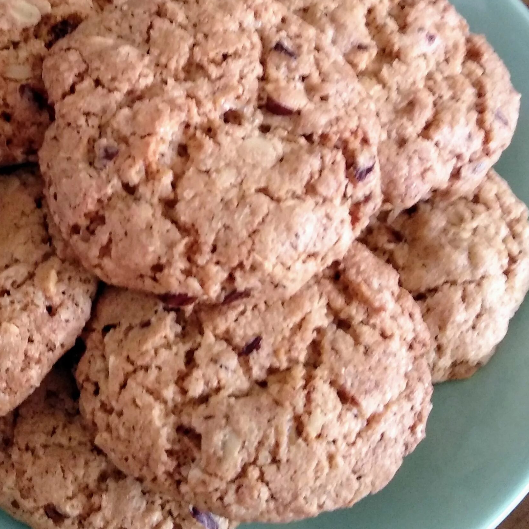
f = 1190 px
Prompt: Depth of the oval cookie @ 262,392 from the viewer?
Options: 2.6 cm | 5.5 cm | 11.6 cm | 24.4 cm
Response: 24.4 cm

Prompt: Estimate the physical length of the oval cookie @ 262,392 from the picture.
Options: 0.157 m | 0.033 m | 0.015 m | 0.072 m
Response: 0.072 m

